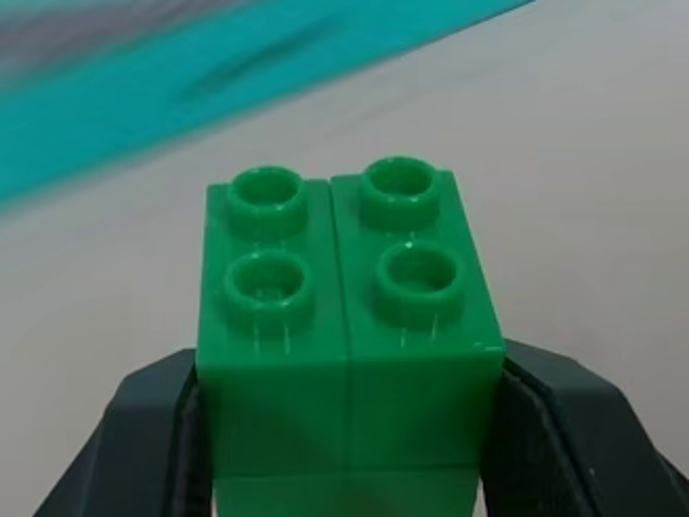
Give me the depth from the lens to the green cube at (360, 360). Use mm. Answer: 84
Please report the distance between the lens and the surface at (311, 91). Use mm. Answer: 362
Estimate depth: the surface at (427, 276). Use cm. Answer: 9.3
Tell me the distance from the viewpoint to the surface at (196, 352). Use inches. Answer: 3.4
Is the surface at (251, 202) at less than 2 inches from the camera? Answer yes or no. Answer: no
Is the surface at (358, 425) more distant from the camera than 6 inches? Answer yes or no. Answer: no
